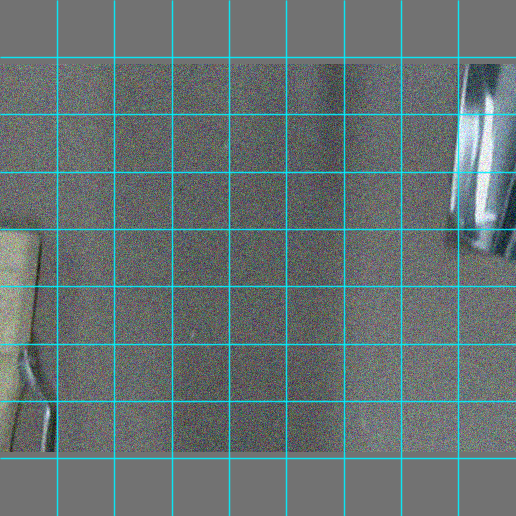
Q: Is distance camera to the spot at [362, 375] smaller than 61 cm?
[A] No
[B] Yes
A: B
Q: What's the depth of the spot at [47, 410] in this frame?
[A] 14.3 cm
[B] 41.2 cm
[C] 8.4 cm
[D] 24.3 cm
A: B
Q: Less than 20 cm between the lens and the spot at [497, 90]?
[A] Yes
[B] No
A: B
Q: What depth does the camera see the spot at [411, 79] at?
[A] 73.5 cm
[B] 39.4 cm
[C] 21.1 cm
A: B
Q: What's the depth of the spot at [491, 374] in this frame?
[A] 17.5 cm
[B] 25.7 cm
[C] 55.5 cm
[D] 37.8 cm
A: D
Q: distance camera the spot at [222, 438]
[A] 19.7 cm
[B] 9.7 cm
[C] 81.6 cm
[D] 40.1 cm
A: D
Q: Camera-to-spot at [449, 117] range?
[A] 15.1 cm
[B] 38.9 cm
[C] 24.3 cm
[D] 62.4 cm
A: B
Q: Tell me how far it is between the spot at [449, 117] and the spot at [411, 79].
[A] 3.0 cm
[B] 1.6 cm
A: A
